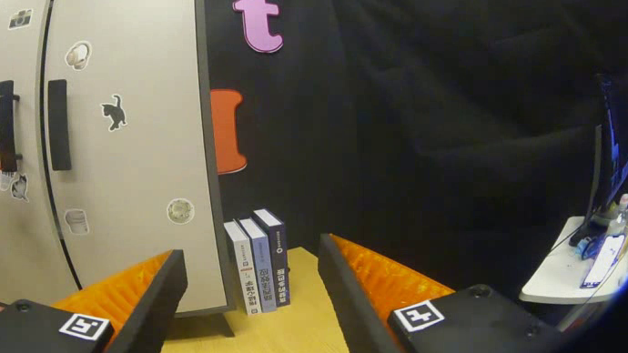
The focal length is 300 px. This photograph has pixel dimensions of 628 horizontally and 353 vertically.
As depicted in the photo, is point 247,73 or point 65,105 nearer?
point 65,105

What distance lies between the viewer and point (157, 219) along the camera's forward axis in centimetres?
39.4

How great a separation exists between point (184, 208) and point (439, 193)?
90.9 cm

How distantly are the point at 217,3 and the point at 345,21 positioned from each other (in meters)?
0.572

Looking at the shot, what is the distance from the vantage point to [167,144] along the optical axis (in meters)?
0.386

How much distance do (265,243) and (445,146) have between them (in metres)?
0.716

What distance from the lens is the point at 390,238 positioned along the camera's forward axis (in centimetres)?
120.9

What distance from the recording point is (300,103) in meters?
1.056

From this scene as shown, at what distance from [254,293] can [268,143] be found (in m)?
0.581

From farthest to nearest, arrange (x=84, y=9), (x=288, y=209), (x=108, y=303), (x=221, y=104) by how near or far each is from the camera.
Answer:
1. (x=288, y=209)
2. (x=221, y=104)
3. (x=84, y=9)
4. (x=108, y=303)

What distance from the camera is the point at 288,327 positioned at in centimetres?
69.5

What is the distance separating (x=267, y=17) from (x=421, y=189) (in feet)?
3.148

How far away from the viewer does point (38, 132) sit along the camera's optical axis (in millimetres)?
278

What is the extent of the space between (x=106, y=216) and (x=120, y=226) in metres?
0.028

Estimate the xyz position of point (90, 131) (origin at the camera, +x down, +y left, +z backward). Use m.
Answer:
(-0.061, 0.319, -0.319)

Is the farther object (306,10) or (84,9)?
(306,10)

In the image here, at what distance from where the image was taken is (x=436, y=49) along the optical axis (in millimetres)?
869

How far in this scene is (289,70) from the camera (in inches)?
39.95

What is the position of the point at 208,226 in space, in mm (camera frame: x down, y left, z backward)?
(98, 164, -441)

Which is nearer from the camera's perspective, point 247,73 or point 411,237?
point 247,73

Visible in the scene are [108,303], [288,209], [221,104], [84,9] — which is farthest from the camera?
[288,209]

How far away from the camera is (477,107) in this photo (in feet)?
2.783

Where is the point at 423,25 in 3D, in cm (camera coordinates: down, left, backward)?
(-57.8, -43.6, -86.3)
